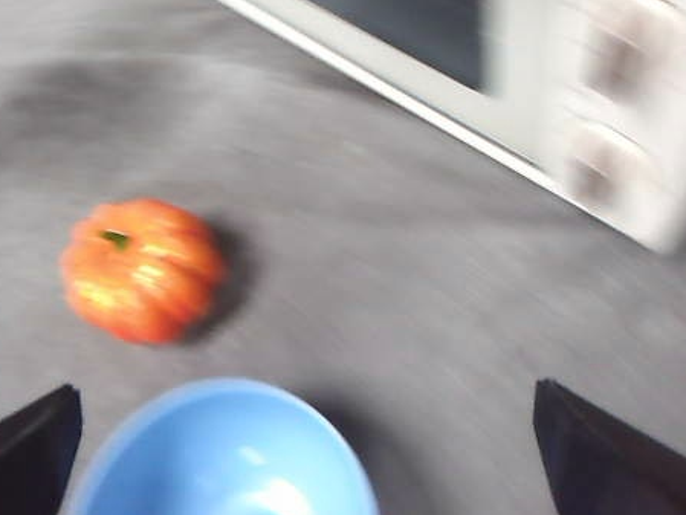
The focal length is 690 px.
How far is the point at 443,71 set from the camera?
1.212 feet

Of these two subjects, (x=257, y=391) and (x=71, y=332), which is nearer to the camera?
(x=257, y=391)

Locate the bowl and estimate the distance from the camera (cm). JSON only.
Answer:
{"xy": [223, 492], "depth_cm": 35.0}

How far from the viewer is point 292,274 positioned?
0.407m

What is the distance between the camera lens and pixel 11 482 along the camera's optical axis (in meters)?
0.097

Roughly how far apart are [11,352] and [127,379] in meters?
0.080

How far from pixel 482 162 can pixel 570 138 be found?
100 millimetres

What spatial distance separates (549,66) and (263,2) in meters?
0.235

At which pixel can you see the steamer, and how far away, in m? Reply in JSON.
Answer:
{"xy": [448, 12], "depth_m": 0.328}

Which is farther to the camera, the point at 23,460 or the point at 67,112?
the point at 67,112

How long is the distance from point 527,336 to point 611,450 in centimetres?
27.5

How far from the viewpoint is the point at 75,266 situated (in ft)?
1.235

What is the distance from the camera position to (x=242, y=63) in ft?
1.632

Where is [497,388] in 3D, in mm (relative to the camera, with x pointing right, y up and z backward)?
(78, -66, -356)

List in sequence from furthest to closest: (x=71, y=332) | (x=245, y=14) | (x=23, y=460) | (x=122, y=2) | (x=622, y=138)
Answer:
(x=122, y=2) > (x=245, y=14) > (x=71, y=332) > (x=622, y=138) > (x=23, y=460)

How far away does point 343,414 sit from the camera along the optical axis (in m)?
0.362

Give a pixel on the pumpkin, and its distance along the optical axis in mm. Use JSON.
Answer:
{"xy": [141, 268], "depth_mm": 364}

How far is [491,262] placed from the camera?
390 mm

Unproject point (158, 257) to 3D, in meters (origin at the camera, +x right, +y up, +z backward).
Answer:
(-0.100, 0.000, -0.367)

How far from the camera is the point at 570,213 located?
39.6 centimetres
